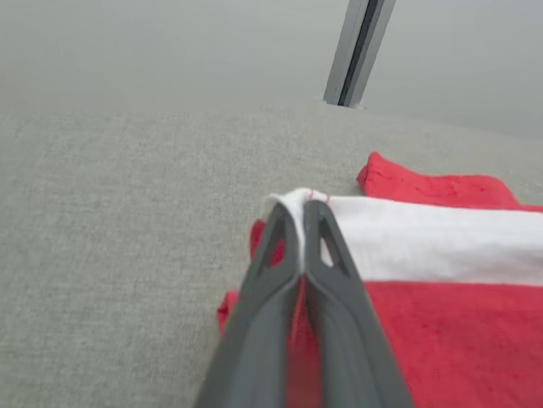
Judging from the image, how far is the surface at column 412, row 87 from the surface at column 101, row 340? Estimated: 67.7 cm.
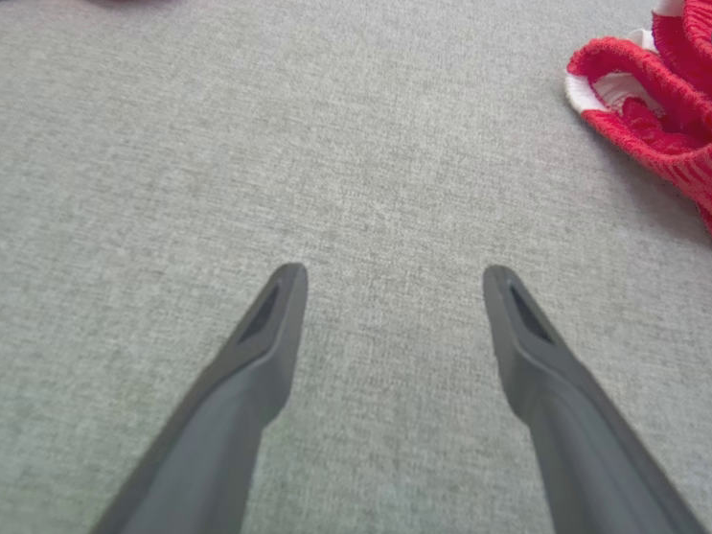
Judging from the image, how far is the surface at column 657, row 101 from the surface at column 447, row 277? Estimated: 11.1 cm.
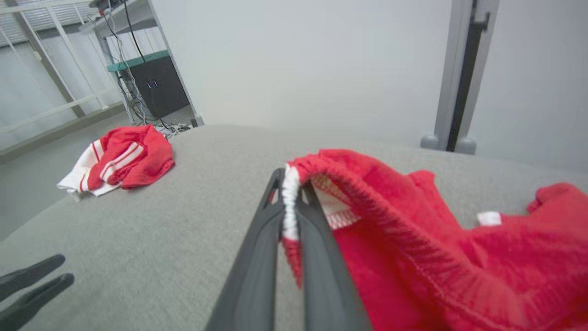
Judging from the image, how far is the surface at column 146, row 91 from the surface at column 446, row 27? Estimated: 172.7 cm.
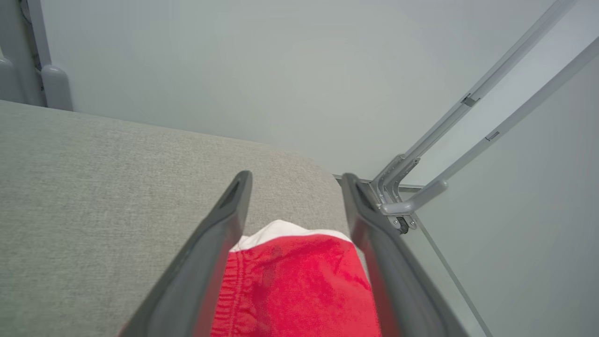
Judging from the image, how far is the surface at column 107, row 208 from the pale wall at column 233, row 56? Estimated: 39.4 cm.
